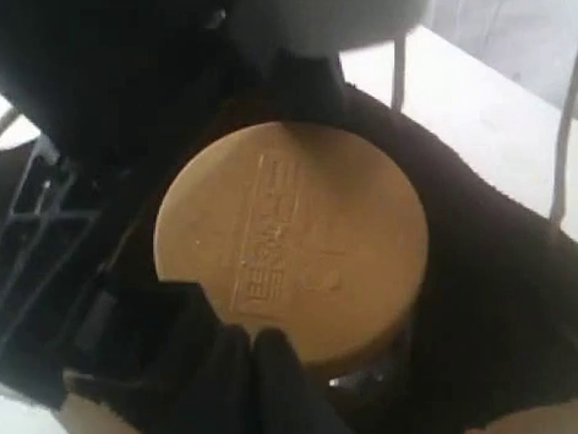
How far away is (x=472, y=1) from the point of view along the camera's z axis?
67.1 centimetres

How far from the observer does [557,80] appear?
2.068ft

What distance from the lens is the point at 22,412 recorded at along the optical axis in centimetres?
43.2

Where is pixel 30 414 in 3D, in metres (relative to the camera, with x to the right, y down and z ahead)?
(-0.188, 0.143, 0.431)

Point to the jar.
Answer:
(293, 237)

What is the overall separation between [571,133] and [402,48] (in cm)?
17.7

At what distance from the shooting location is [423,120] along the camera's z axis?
1.894 ft

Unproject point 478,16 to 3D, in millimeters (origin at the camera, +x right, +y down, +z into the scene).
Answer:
(203, -216, 669)

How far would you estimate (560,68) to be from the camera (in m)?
0.641

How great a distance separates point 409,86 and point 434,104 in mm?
32

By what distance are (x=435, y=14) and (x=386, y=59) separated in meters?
0.106

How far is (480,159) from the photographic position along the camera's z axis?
55.3 cm

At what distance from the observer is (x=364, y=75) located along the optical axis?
0.605 m

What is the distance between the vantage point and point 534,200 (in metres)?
0.531
